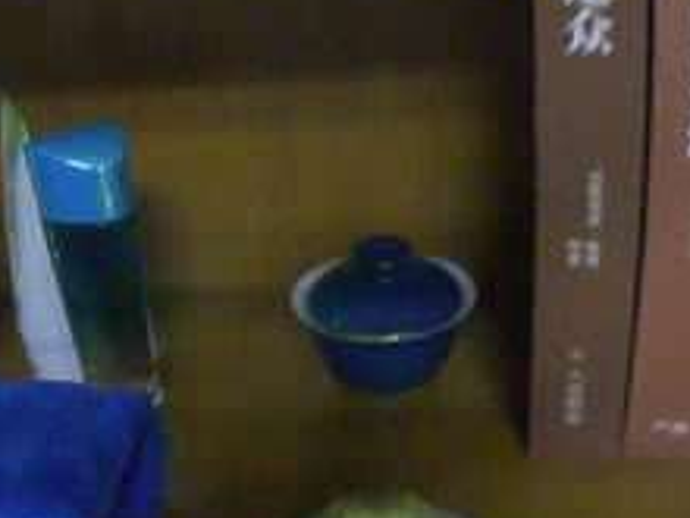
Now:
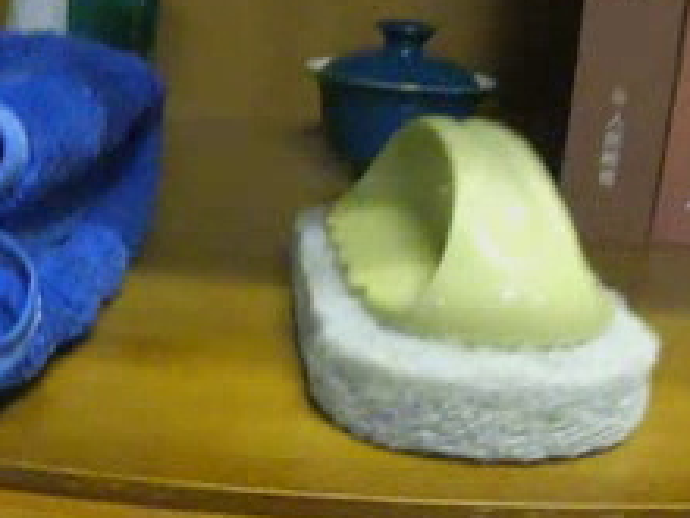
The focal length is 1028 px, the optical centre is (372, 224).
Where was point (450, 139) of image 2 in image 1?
out of view
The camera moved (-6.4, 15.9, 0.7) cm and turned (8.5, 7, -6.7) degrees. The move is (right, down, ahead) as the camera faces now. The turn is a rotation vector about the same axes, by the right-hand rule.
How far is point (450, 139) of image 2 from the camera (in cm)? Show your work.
In image 1: out of view, so can't triangulate
Depth ≈ 22.5 cm
